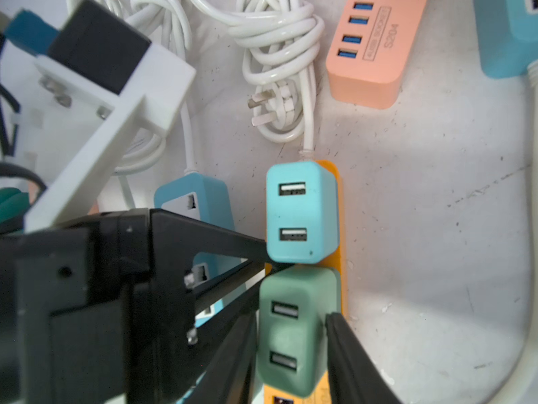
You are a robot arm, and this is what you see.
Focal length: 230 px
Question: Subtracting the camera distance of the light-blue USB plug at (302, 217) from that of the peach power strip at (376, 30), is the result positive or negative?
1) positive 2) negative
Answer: 1)

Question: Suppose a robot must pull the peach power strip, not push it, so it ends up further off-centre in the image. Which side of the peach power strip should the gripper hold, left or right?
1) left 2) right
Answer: 2)

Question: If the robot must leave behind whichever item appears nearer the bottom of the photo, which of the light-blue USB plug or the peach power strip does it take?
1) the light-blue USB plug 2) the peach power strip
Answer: 2)

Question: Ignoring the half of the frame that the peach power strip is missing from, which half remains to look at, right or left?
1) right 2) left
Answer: 1)

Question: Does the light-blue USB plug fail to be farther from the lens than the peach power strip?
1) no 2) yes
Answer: 2)

